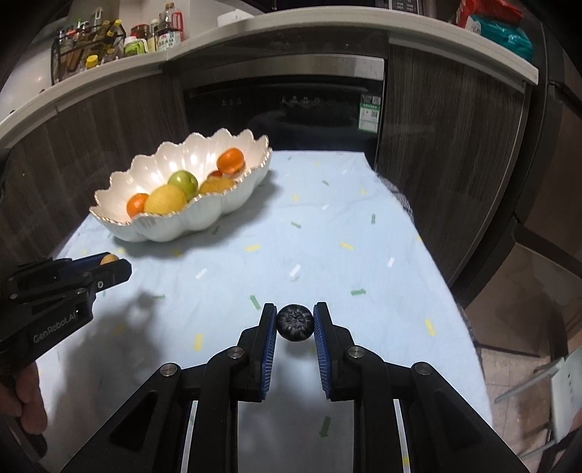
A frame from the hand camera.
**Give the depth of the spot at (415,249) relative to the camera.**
It's roughly 8.6 inches from the lens.

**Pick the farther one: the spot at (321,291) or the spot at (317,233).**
I'd go with the spot at (317,233).

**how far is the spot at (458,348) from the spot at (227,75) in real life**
Somewhere around 27.3 inches.

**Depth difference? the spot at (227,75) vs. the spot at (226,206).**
Around 8.0 inches deeper.

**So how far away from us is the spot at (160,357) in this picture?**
5.8 inches or so.

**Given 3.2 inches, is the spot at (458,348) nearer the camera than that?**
No.

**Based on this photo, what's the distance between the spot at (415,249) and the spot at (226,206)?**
About 8.3 inches apart.

